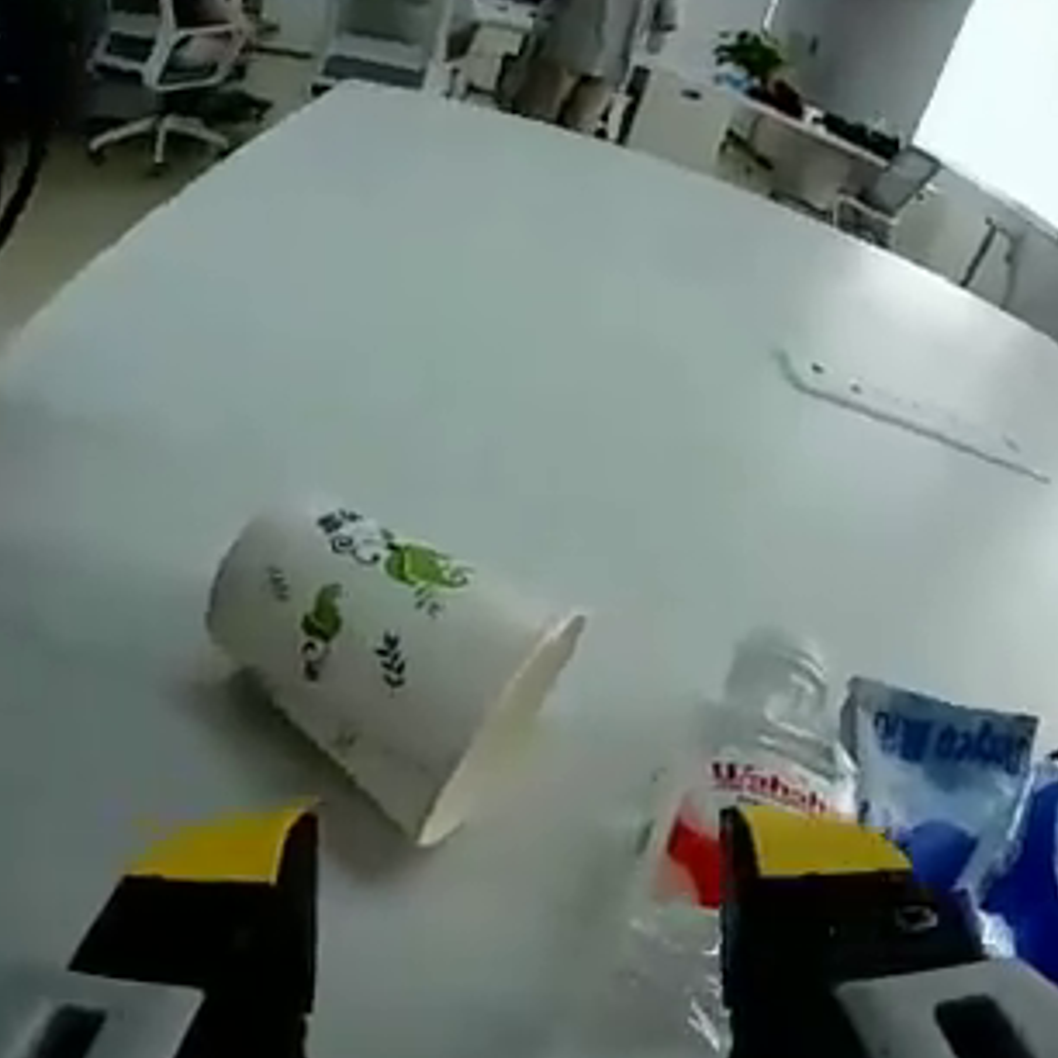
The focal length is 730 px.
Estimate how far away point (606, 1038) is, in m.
0.149
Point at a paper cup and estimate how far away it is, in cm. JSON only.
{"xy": [385, 641], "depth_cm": 15.5}
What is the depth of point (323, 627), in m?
0.160
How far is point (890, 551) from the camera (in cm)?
35.1
